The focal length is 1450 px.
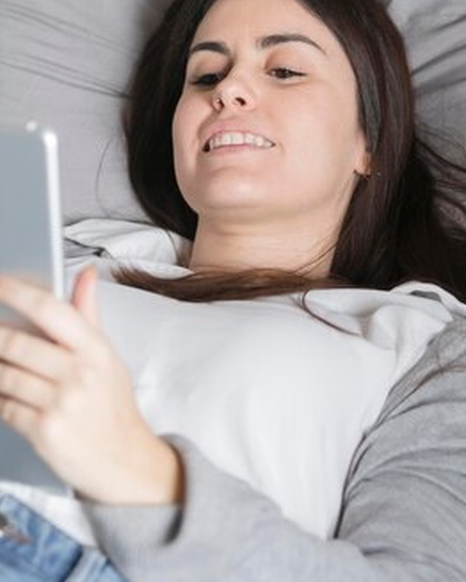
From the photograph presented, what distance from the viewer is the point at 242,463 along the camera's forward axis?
1.07 meters

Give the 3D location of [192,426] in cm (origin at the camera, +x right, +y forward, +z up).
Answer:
(-3, 108, -10)

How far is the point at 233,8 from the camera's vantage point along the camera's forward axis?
4.58 feet

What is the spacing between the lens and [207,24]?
4.62 feet

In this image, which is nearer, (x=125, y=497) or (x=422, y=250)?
(x=125, y=497)

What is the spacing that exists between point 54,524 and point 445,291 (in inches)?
19.1

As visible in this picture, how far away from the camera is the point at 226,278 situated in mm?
1305

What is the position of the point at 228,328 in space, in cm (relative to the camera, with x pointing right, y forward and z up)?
(0, 114, -3)

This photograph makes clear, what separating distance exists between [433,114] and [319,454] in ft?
1.75

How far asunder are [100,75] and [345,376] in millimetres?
599

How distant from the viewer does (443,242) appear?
1409 mm

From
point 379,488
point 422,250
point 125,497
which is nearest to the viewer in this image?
point 125,497

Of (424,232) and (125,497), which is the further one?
(424,232)

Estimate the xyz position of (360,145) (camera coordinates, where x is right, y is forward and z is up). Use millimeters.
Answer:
(124, 1427, 142)

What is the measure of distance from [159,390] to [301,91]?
366 mm

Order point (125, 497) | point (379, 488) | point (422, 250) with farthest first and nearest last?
point (422, 250), point (379, 488), point (125, 497)

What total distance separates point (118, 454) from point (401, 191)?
633 mm

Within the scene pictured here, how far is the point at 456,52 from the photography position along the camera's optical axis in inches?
60.7

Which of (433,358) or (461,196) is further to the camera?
(461,196)

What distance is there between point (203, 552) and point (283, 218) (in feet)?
1.61

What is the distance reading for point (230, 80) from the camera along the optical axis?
133cm

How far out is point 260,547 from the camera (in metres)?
0.92

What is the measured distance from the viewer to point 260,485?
1.07m
